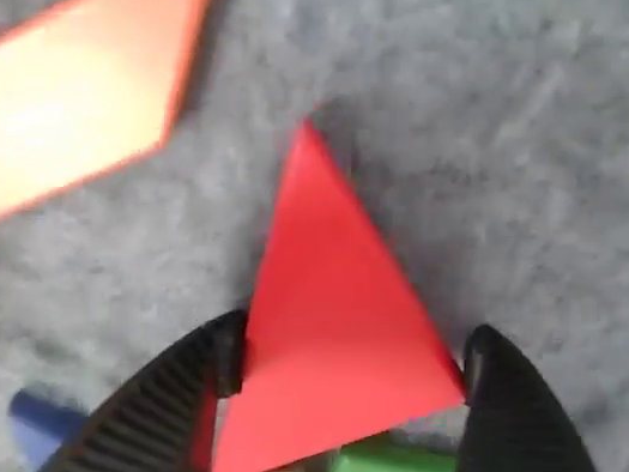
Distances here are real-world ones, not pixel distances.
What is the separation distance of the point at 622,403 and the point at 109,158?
12.7 centimetres

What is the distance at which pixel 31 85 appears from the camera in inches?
3.54

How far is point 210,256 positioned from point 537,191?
6.7 cm

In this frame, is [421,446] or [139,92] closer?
[139,92]

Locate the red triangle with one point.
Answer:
(334,318)

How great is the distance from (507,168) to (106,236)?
0.267ft

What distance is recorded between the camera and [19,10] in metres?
0.091

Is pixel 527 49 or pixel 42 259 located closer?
pixel 527 49

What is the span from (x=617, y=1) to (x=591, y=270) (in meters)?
0.052

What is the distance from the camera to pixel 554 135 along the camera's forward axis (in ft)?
0.327

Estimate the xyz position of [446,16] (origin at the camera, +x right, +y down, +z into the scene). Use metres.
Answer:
(0.022, -0.036, 0.090)

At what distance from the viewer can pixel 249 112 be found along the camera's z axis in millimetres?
98

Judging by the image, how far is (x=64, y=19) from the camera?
3.36 inches

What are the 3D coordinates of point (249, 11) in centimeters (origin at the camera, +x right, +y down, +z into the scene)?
(-1.1, -3.7, 9.1)

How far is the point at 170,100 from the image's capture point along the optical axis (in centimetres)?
9.1

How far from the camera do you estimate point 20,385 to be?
13.3cm

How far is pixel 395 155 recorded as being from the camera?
10.2 cm

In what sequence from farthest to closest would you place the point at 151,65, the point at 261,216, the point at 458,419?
the point at 458,419 → the point at 261,216 → the point at 151,65

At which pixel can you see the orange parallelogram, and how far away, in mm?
(65,100), 91 mm
